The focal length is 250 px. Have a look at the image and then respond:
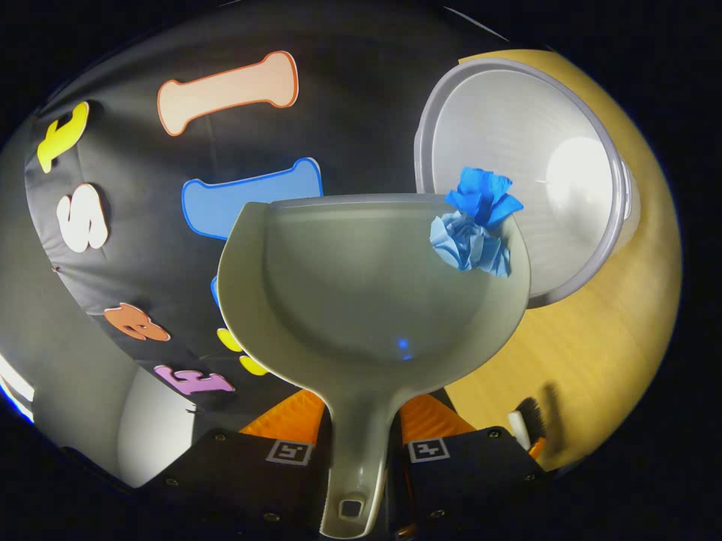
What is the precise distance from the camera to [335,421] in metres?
0.09

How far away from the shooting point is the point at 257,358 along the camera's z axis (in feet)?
0.39

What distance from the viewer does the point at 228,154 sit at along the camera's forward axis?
1.254 feet

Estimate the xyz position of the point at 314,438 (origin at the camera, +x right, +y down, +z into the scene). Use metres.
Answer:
(-0.020, 0.078, 0.075)

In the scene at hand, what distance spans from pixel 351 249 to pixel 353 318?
5.6cm

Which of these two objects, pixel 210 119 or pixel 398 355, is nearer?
pixel 398 355

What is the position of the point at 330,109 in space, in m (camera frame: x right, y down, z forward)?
(-0.060, -0.347, 0.356)

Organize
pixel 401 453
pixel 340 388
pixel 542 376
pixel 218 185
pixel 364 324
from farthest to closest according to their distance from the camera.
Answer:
pixel 218 185 > pixel 542 376 > pixel 364 324 > pixel 340 388 > pixel 401 453

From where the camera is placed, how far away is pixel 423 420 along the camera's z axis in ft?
0.28

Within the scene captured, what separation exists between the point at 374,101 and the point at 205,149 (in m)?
0.36

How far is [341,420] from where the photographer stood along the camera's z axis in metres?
0.09

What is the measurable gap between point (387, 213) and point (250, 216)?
0.11 metres

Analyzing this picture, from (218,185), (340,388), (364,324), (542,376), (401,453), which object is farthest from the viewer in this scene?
(218,185)

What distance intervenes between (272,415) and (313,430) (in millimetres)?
23

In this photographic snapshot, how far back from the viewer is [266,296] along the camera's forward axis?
0.554ft

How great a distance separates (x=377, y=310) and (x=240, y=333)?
92 mm

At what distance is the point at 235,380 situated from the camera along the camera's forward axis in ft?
2.29

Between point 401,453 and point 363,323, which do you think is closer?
point 401,453

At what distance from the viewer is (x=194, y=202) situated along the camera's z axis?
0.42 meters

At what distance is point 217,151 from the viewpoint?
1.227 feet

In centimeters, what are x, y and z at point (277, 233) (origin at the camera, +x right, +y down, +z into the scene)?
(-6.8, -3.5, 18.5)

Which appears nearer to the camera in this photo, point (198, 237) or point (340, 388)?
point (340, 388)

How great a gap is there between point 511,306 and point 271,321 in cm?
15.4
